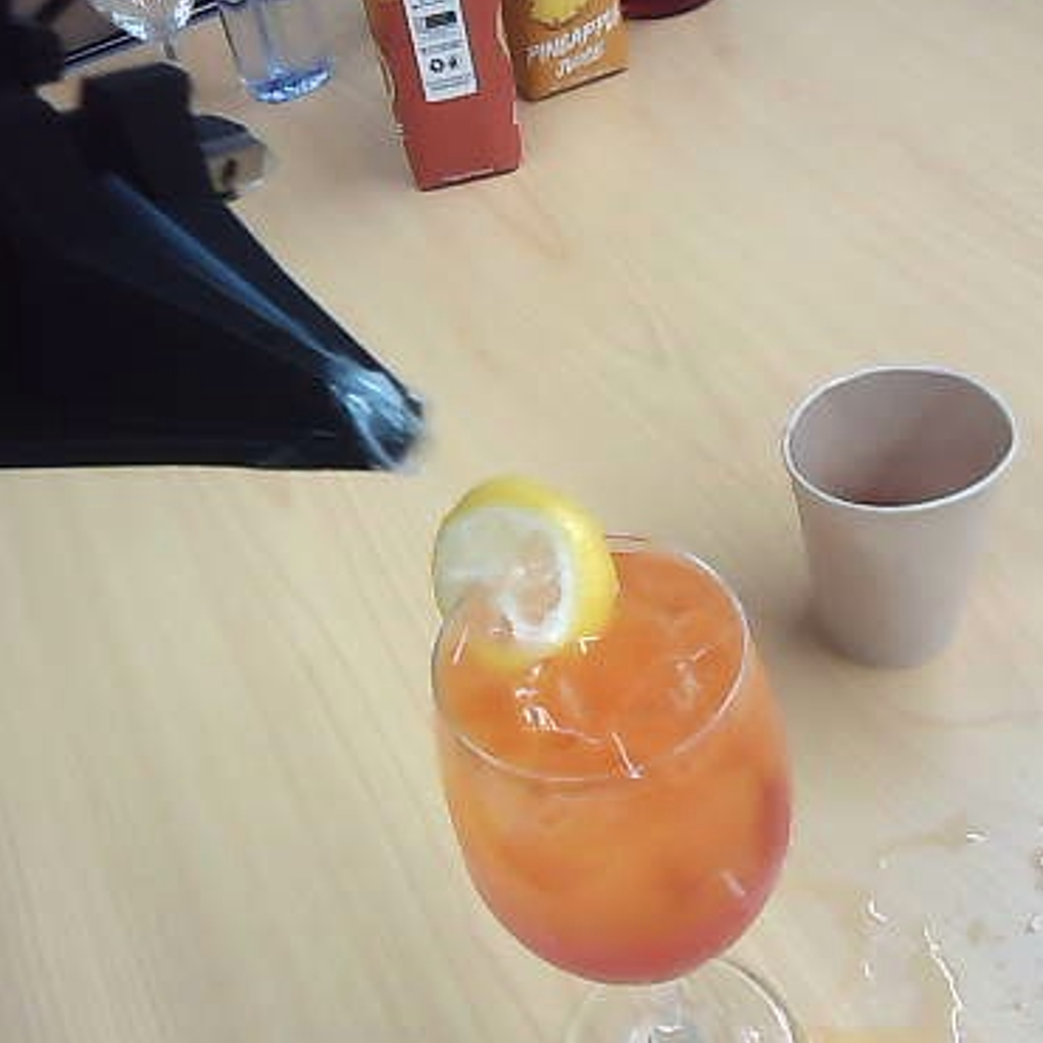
Could you tell me whether the lemon slice at (520,545) would fit into a gap 1.2 cm wide? Answer yes or no. No.
For a 4 cm opening, is the orange-over-red drink at (613,768) narrow enough? Answer yes or no. No.
How do the orange-over-red drink at (613,768) and the beige paper cup at (900,452) compare, which is closer to the camera? Reply in plain English. The orange-over-red drink, by the look of it.
How distant is the orange-over-red drink at (613,768) from the beige paper cup at (900,452)? Use cm. A rough figure will do. Reply in plain English. Around 28 cm.
